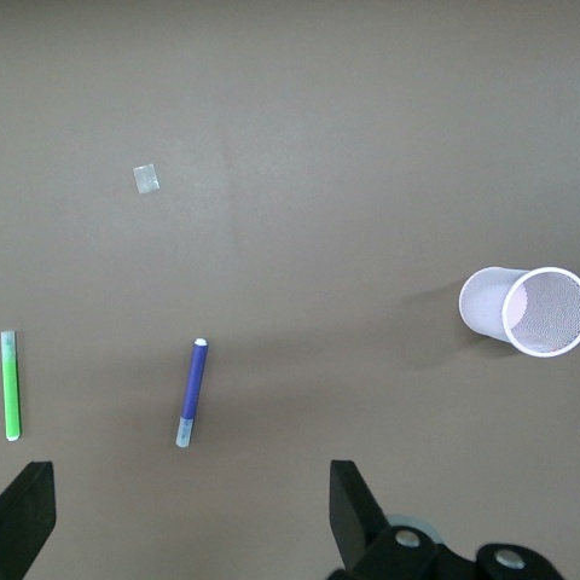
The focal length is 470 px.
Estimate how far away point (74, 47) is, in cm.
50.3
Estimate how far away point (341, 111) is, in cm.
51.1
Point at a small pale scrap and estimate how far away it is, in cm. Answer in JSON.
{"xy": [144, 174], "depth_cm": 51.9}
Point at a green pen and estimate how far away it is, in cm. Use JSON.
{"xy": [7, 337], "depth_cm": 53.3}
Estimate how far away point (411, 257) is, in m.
0.531
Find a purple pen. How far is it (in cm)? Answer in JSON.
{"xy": [201, 344], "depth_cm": 53.6}
